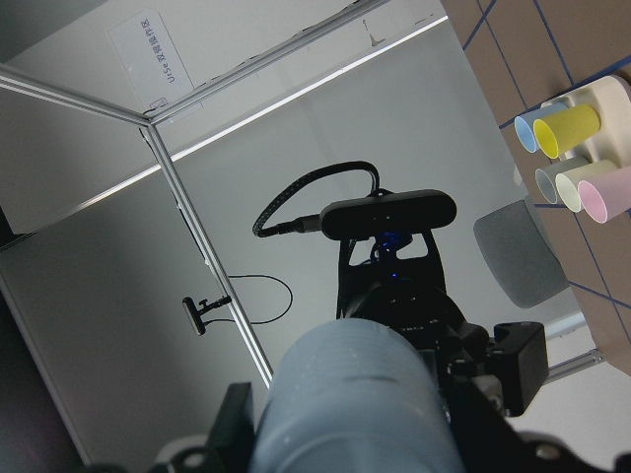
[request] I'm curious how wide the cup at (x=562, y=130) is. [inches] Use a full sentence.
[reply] From the image, the width of the cup at (x=562, y=130) is estimated at 2.5 inches.
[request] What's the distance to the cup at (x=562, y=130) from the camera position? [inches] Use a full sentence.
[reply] The distance between the lens and the cup at (x=562, y=130) is 30.5 inches.
